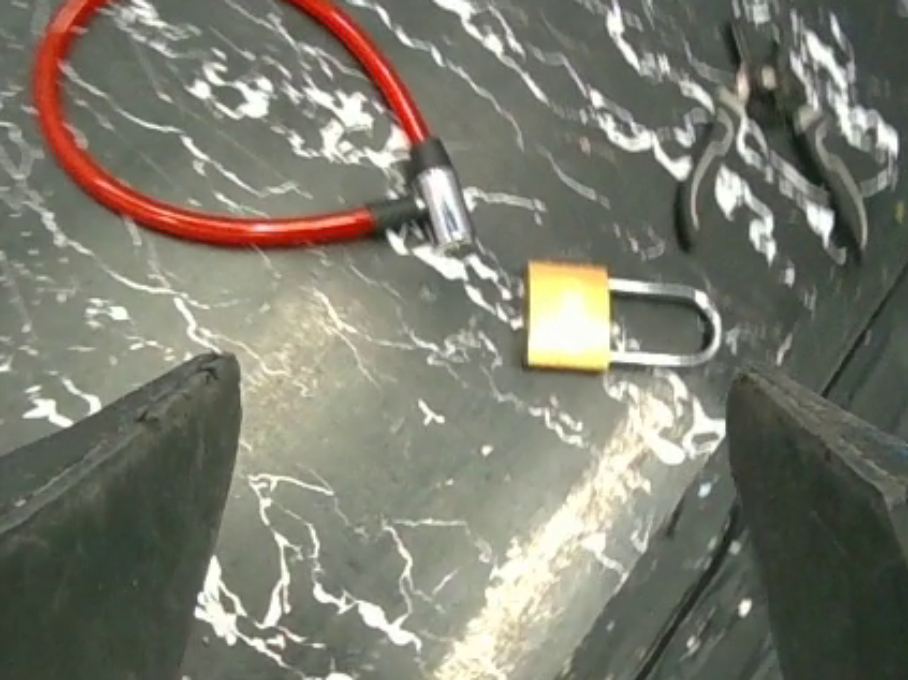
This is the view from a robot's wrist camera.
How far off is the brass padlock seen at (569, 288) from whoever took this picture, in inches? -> 19.7
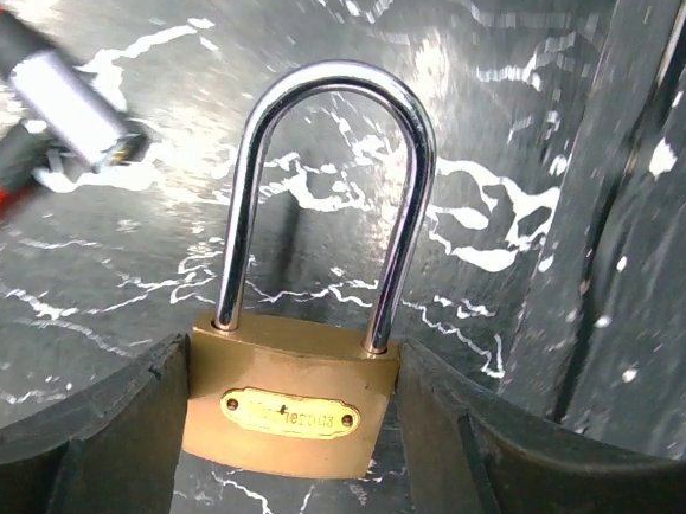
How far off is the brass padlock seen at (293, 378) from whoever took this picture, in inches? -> 5.1
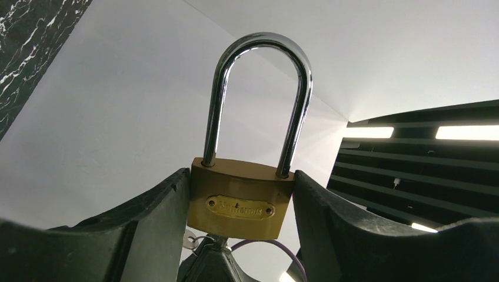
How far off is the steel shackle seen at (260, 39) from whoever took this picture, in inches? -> 4.4
